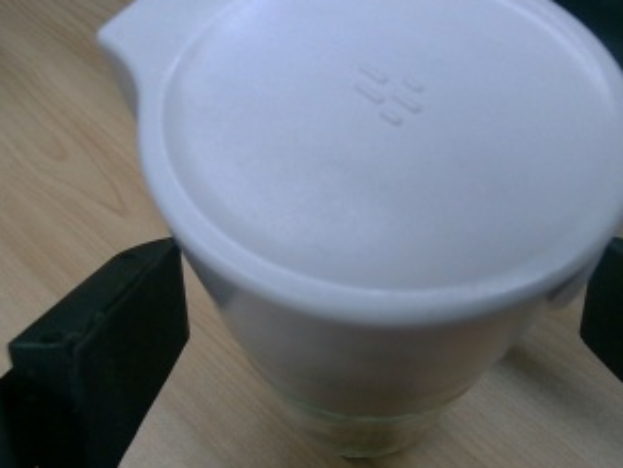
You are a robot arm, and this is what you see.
point (103,404) z-depth ... 0.067 m
lens-to-point (592,125) distance ... 0.052 m
point (611,174) camera distance ... 0.048 m
larger camera distance point (176,9) or point (18,180) ... Point (18,180)
